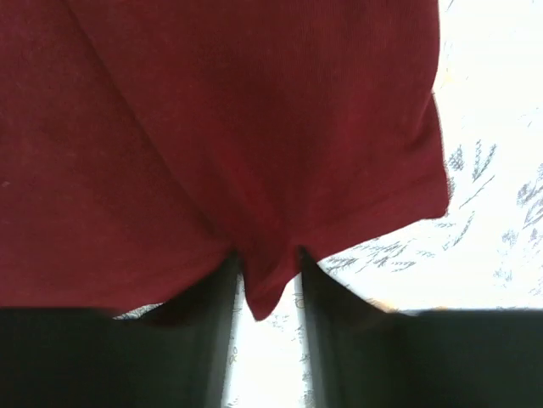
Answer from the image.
L/R offset to the shirt at pixel (212, 127) - 0.02 m to the left
measured depth of the little at pixel (270, 253) - 0.17 m
the shirt at pixel (212, 127) z distance from camera - 0.13 m
